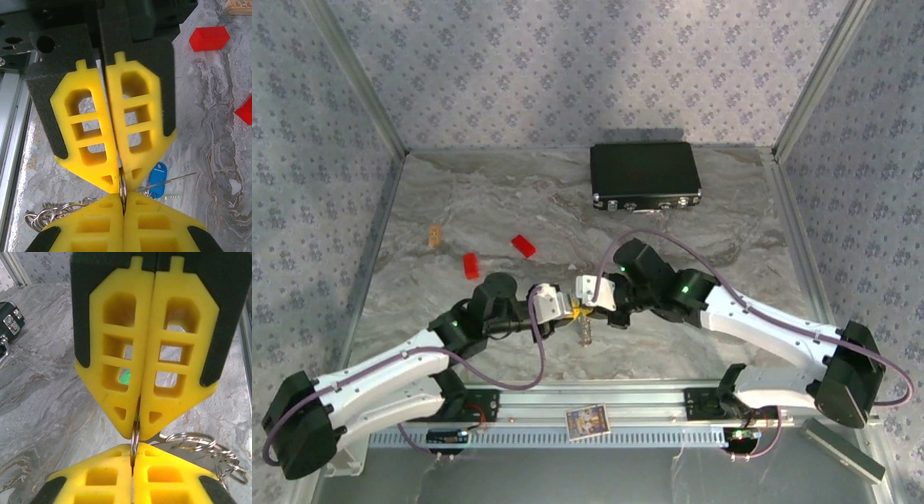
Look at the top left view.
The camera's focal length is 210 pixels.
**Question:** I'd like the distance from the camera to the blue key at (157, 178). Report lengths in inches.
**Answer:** 10.5 in

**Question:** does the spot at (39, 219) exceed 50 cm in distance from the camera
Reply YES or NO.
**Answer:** NO

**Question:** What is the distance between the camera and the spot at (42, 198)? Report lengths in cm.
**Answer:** 24.2 cm

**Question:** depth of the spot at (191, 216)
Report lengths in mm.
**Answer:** 265 mm

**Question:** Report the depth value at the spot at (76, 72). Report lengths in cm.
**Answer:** 7.3 cm

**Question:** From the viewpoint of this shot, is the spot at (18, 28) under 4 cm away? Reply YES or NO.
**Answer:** NO

